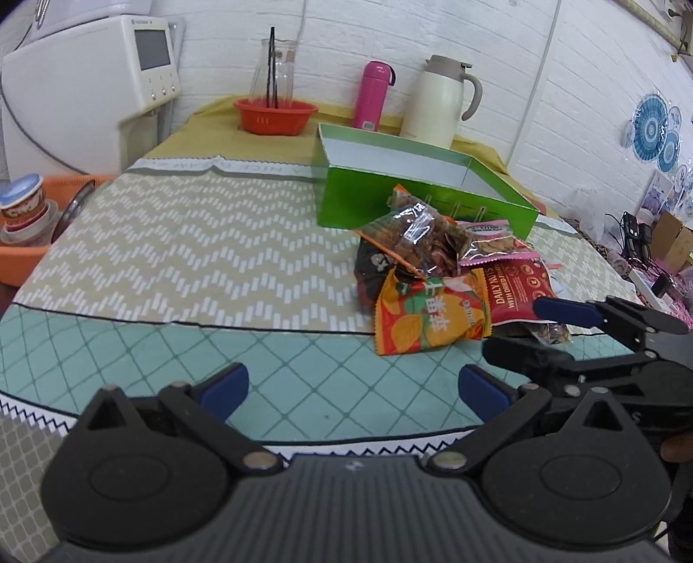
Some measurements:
Distance from the cream thermos jug at pixel (442, 102) to the open green box at pixel (354, 193)? -> 50 centimeters.
Distance from the pink bottle at pixel (373, 100) to the point at (248, 323)? -> 64 centimeters.
Distance from the red nut bag at pixel (516, 290) to the pink nut pack at pixel (494, 247)? -> 5 centimeters.
Distance from the orange pack at pixel (427, 318) to the point at (523, 97)? -> 88 centimeters.
Distance from the point at (231, 260) to the point at (104, 148)? -> 52 centimeters.
Distance from the point at (135, 373) to the point at (445, 94)? -> 76 centimeters.
Quick one: depth of the open green box at pixel (354, 193)? -> 32 centimeters.
